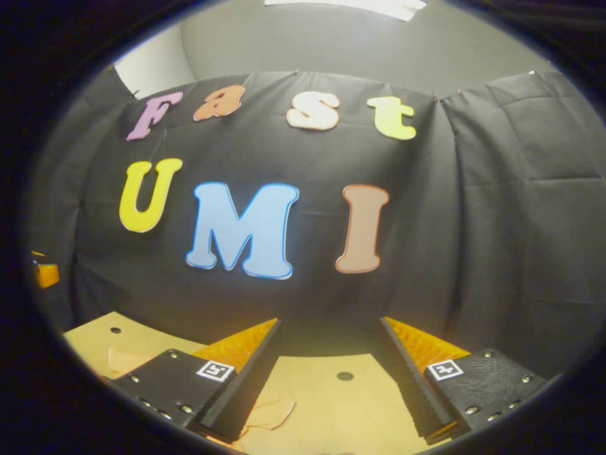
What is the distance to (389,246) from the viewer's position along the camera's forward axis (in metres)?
0.60

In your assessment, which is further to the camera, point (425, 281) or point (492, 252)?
point (425, 281)

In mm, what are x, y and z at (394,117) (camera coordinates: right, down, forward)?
(340, -500, 633)

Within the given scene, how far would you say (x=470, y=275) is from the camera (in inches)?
16.76

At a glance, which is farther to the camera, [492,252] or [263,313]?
[263,313]

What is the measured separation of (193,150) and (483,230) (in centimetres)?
105.0

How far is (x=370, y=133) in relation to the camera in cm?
62.5

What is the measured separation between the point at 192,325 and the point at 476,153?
1.25 meters

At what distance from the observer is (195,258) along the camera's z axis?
0.62 meters

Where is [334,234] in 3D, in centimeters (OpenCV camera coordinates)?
(9.5, 2.5, 60.1)

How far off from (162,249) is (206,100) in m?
0.77

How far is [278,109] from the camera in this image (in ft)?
2.17

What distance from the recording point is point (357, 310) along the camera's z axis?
603mm

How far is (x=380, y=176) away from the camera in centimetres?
61.0

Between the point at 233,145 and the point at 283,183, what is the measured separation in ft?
0.88

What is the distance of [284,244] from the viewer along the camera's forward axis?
59.5 cm

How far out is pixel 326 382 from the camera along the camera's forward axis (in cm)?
43.0

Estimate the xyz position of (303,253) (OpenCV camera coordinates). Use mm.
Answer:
(0, 87, 605)

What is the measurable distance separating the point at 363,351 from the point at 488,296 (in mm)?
494

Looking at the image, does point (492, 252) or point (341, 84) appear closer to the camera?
point (492, 252)

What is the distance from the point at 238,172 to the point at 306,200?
25.4 cm
